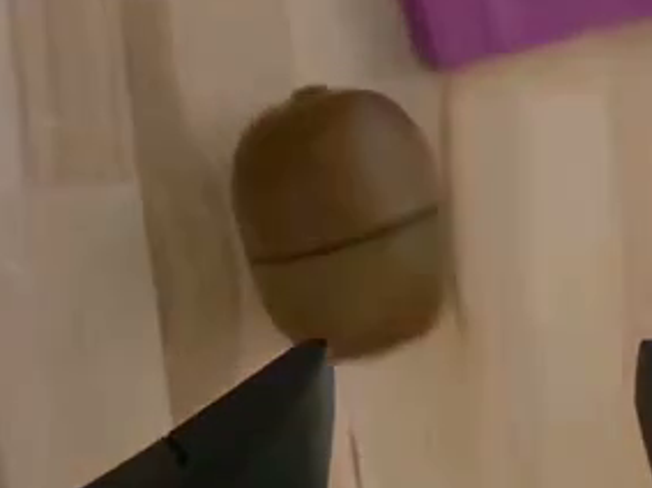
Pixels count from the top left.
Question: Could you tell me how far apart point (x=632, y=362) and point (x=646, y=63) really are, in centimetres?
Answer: My estimate is 9.9 centimetres.

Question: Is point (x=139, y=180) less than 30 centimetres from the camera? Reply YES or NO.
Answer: YES.

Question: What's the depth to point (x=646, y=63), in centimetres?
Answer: Point (x=646, y=63) sits about 22.6 centimetres away.

